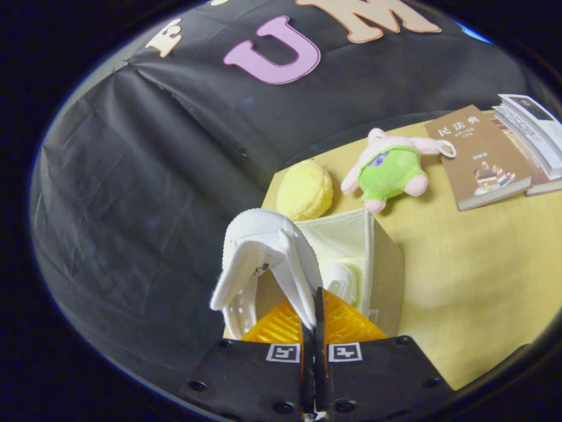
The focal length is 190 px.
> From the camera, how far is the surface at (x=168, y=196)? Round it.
roughly 68 cm
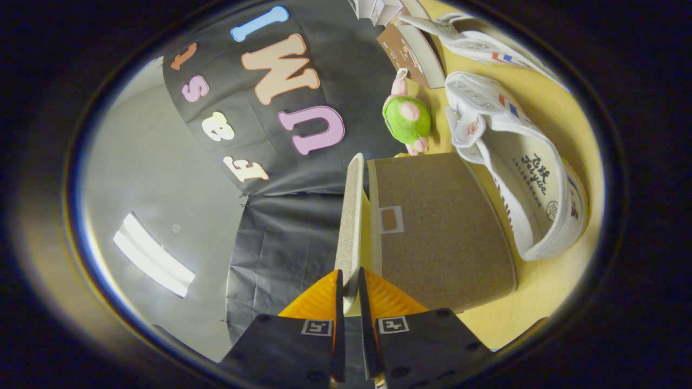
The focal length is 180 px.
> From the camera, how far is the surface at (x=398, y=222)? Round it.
roughly 17 cm
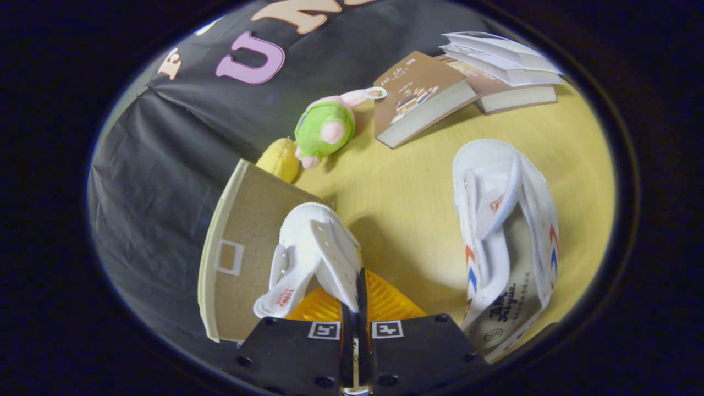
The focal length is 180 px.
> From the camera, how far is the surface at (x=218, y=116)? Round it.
roughly 60 cm
